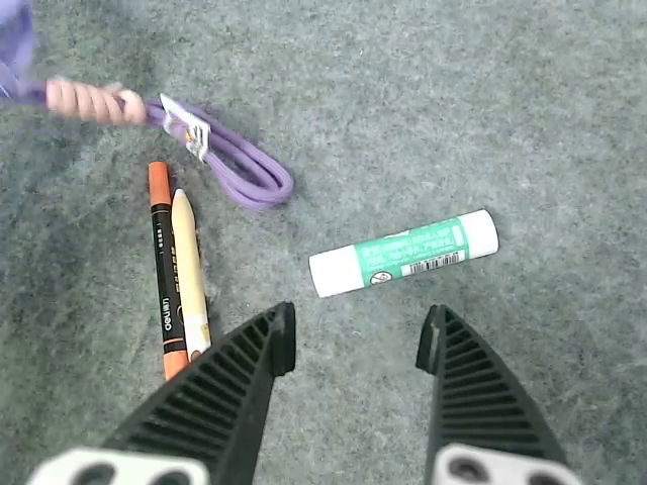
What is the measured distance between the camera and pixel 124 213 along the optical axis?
0.813ft

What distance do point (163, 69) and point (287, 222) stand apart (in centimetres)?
13.5

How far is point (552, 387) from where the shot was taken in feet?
0.631

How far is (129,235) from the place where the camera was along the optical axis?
243mm

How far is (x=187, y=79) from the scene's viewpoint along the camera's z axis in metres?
0.274

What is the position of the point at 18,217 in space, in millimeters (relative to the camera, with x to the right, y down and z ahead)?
(-178, -14, 258)

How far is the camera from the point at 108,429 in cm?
21.2

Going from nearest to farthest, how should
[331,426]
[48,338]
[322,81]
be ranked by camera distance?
1. [331,426]
2. [48,338]
3. [322,81]

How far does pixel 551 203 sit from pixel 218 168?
0.540 feet

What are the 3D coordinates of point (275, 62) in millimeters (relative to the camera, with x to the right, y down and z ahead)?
(-34, -107, 270)

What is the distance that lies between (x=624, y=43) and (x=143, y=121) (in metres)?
0.257

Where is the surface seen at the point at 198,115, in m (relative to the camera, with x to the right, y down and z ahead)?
(-0.076, -0.072, 0.258)

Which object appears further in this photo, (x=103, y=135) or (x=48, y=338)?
(x=103, y=135)

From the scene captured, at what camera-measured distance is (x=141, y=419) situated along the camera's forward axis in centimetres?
8.4

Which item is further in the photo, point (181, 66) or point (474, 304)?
point (181, 66)

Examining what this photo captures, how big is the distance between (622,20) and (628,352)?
0.585 feet

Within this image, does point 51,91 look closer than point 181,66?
Yes

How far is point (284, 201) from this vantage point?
0.773 feet

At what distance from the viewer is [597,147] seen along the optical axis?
224 mm

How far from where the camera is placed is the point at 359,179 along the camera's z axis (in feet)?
0.770

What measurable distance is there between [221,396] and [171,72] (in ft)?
0.786

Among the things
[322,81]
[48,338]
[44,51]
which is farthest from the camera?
[44,51]

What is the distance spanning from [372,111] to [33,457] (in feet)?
0.785
